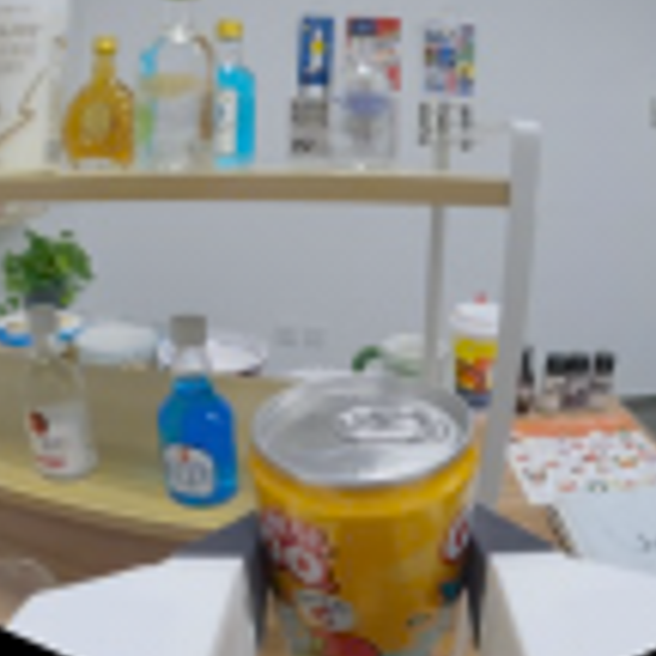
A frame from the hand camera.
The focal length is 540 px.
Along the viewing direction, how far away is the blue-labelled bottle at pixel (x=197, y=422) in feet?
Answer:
0.8 ft
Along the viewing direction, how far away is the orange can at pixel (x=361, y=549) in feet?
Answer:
0.3 ft
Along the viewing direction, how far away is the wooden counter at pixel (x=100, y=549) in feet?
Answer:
1.4 ft
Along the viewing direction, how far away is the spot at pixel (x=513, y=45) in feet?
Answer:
5.9 ft
